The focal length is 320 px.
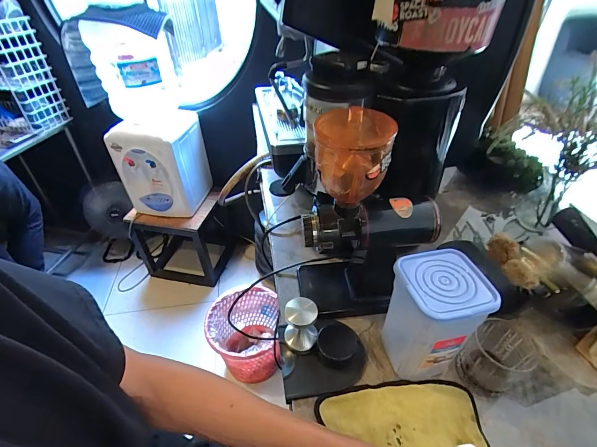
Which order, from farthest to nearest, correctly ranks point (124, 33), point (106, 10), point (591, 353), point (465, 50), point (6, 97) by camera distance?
1. point (6, 97)
2. point (124, 33)
3. point (106, 10)
4. point (591, 353)
5. point (465, 50)

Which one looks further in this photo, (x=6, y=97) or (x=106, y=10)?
(x=6, y=97)

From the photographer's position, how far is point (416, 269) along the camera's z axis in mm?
430

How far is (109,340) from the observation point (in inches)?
11.97

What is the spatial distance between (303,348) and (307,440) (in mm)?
195

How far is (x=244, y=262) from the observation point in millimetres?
1965

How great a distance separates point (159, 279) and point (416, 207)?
5.587 ft

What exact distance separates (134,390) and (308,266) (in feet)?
1.290

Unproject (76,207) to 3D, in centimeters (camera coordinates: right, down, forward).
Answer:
(-127.8, -9.1, 180.9)

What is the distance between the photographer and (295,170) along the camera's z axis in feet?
2.017

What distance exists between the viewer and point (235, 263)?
1962 millimetres

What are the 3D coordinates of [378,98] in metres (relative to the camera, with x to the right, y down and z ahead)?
(0.127, -0.198, 0.504)

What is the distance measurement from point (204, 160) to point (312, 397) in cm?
133.3

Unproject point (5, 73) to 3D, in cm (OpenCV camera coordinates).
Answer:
(-117.4, -60.2, 126.2)

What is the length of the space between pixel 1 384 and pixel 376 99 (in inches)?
20.80

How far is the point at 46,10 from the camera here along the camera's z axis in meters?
1.239

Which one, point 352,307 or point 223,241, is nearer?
point 352,307

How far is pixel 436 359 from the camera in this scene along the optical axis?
0.449 m

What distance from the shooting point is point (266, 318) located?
1.488 m

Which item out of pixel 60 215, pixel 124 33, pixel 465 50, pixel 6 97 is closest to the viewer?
pixel 465 50

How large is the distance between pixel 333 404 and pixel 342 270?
9.93 inches

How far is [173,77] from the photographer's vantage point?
4.145 ft

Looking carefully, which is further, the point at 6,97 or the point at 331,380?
the point at 6,97
